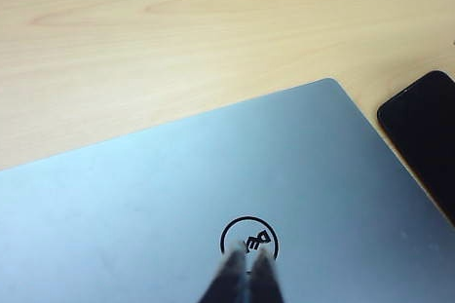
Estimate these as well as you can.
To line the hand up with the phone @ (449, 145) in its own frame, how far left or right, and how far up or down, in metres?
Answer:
0.156 metres right, then 0.171 metres down
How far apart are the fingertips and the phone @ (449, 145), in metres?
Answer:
about 0.361 metres
